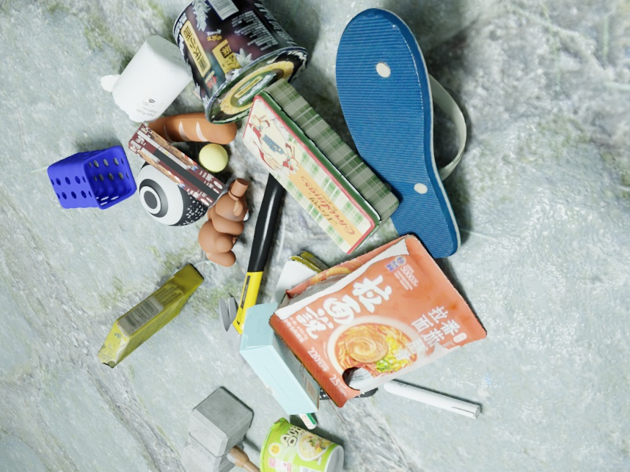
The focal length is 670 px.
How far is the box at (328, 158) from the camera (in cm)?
79.4
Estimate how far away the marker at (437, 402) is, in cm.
88.5
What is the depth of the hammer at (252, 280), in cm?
96.1
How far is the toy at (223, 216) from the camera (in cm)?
95.5
